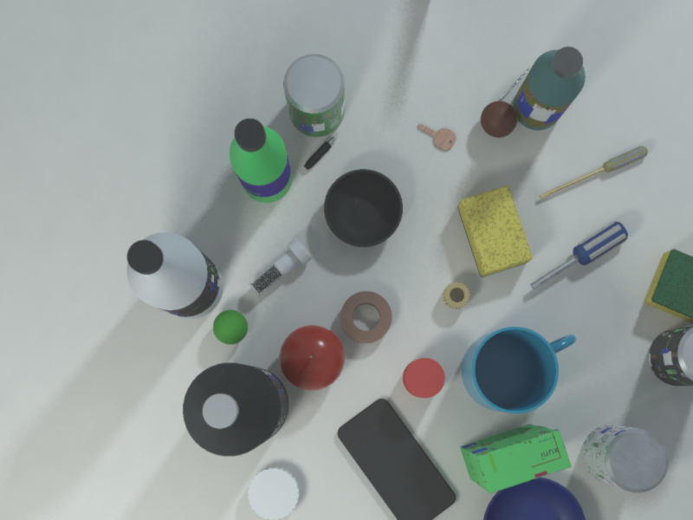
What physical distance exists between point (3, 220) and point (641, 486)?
0.778 m

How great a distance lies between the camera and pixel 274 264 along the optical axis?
1.266 m

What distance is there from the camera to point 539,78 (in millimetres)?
1169

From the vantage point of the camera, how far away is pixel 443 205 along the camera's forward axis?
4.255 feet

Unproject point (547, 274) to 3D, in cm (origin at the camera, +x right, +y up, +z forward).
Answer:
(23.1, -1.6, 127.2)

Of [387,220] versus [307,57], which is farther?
[387,220]

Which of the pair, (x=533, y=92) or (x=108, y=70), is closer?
(x=533, y=92)

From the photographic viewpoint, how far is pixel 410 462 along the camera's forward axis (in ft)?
4.118

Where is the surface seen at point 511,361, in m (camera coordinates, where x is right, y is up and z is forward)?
(0.190, -0.117, 1.272)

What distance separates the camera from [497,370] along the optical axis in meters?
1.271

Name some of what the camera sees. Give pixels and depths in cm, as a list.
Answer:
- box (515, 457): 109.0 cm
- ball (498, 119): 126.6 cm

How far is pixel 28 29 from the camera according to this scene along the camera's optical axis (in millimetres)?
1322

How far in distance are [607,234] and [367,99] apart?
322 millimetres

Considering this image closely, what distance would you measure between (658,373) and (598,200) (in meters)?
0.212

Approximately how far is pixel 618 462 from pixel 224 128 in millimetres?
585

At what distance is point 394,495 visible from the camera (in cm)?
125.1

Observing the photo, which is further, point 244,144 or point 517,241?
point 517,241

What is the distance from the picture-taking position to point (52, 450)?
1265 mm
